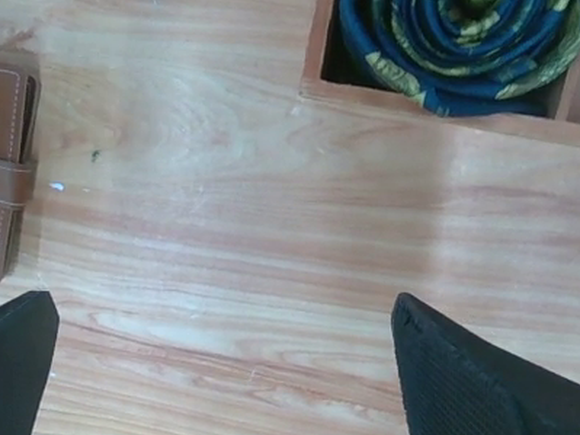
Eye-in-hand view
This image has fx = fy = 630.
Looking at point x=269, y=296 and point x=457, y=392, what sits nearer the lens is point x=457, y=392.
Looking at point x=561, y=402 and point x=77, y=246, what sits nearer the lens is point x=561, y=402.
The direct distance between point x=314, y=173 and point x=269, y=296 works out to 6.0 centimetres.
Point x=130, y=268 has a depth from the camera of 29.8 centimetres.
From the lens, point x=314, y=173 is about 27.9 centimetres away.
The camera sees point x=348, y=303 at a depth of 28.5 centimetres.
